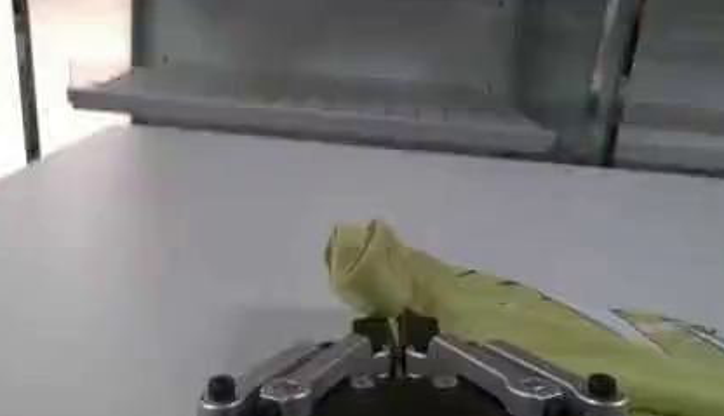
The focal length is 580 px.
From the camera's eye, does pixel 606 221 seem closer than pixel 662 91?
Yes

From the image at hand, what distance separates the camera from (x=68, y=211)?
0.368 meters

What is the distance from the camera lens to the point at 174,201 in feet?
1.313

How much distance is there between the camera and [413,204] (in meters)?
0.438

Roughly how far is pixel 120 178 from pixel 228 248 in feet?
0.491

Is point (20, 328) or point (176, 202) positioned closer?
point (20, 328)

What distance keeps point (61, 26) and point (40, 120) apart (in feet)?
0.875

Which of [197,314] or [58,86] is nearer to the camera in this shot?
[197,314]

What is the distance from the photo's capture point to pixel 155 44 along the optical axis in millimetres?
1363

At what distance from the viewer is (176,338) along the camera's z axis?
253 millimetres

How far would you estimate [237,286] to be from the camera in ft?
0.983

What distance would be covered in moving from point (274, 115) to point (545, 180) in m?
0.624

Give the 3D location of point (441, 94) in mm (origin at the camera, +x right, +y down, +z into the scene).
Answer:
(181, -260, 1312)

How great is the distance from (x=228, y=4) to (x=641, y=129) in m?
0.949

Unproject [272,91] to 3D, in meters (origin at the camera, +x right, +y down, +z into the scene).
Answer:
(-0.184, -0.239, 1.167)

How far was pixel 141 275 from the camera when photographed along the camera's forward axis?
0.300 meters

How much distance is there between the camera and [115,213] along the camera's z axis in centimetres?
37.2

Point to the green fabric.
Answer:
[383,272]
